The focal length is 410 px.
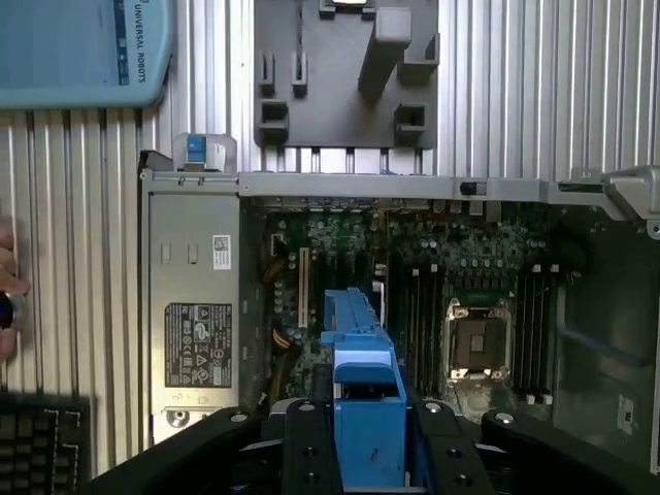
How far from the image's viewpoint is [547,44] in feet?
1.517

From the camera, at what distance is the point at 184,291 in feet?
0.986

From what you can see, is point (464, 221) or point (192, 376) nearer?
point (192, 376)

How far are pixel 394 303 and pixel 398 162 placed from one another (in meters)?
0.161

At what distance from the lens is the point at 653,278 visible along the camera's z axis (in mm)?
317

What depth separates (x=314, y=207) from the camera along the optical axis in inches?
15.38

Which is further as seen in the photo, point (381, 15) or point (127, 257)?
point (127, 257)

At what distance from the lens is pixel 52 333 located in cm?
47.0

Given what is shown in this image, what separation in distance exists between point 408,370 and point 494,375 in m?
0.100

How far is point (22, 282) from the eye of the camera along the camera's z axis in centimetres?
46.0

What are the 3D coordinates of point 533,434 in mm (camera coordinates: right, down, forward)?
(47, 42, 93)

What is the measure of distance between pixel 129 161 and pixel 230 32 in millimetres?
184

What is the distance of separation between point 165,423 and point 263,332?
0.391 feet

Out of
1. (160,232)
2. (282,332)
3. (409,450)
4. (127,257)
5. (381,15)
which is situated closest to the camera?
(409,450)

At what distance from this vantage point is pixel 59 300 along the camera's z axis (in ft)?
1.537

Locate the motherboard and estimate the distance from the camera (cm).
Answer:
[464,278], 45.3 cm

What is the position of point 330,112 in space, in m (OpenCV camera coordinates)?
(0.001, -0.157, 0.457)

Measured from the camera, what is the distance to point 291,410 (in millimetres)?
106
